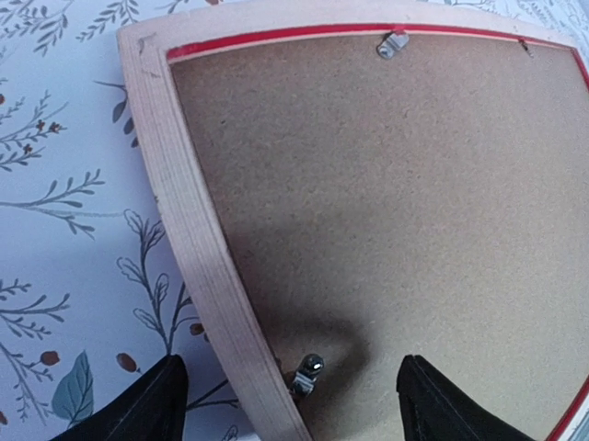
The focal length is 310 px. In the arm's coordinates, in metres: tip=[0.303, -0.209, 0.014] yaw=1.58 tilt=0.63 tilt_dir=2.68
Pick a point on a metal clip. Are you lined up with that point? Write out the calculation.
Metal clip: at (396, 41)
Spot straight below the gripper: (283, 363)
Offset right in the image ≈ 0.057 m
Offset up in the image ≈ 0.141 m
Image right, in the arm's axes = (cos(yaw), sin(yaw)) = (cos(1.58), sin(1.58)) = (-0.009, 1.000)
Image up, in the arm's axes = (-sin(yaw), cos(yaw)) = (-1.000, -0.009)
Move = offset right * image right + offset up * image up = 0.057 * (-0.009, 1.000) + 0.141 * (-1.000, -0.009) = (-0.142, 0.056) m
Goal = tip + move = (0.303, -0.209) + (-0.142, 0.056) = (0.161, -0.153) m
Length of the move = sqrt((-0.142)^2 + 0.056^2) = 0.153 m
Lined up (within 0.02 m)? 0.153 >= 0.02, so no
